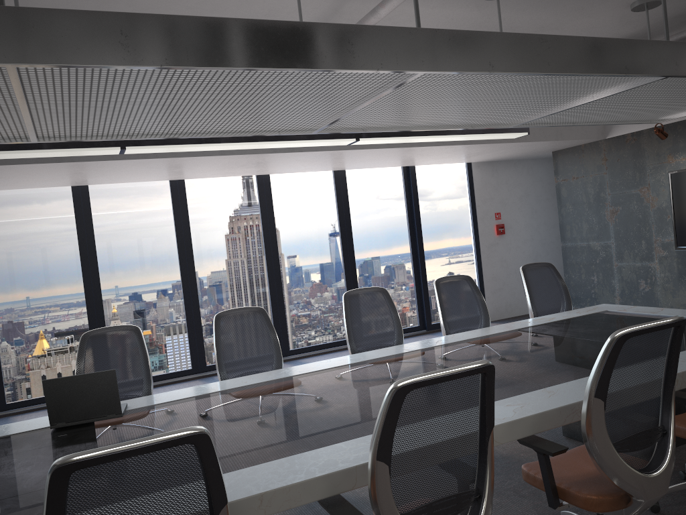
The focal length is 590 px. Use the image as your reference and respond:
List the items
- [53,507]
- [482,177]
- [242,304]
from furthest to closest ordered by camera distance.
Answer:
[482,177], [242,304], [53,507]

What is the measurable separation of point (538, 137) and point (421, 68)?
215 inches

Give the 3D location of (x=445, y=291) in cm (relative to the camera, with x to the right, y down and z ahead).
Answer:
(88, 29, 506)

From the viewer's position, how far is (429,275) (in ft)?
29.9

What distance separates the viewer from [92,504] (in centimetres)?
155

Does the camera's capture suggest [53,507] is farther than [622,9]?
No

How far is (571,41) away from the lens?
3.00 meters

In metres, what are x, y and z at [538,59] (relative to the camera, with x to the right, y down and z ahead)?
(0.96, -0.97, 2.91)

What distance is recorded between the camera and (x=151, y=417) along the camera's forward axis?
10.6 feet

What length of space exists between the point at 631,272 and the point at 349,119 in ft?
19.2

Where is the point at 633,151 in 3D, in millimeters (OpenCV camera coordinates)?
(3774, -1371, 7721)

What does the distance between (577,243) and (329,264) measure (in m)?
3.66

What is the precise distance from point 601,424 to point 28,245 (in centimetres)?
663

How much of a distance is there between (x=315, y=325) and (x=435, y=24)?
4565 mm

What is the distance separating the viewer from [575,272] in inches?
349

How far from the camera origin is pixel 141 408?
3.45 m

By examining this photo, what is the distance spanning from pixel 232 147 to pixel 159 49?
2.81 m

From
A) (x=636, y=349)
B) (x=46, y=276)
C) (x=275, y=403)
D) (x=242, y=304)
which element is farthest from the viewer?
(x=242, y=304)

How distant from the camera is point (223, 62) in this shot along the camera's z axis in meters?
2.27

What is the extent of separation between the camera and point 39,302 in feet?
22.9

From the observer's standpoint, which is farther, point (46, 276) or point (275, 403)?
point (46, 276)

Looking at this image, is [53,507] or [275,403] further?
[275,403]

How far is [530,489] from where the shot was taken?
351 cm
